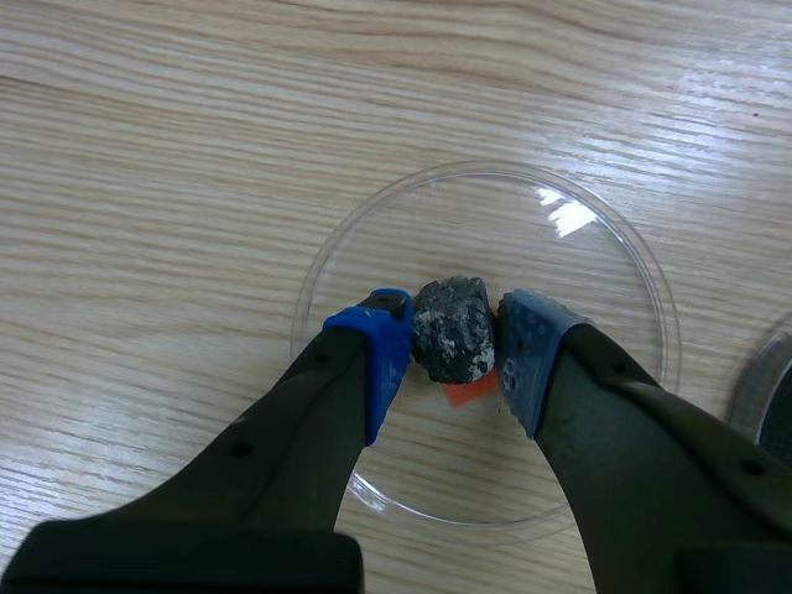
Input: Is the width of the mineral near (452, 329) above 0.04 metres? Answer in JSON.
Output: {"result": false}
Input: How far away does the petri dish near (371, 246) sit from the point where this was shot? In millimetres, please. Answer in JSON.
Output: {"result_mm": 132}
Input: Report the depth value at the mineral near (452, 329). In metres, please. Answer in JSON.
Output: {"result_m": 0.129}
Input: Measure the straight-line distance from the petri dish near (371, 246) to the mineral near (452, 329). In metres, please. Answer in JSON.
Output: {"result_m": 0.031}
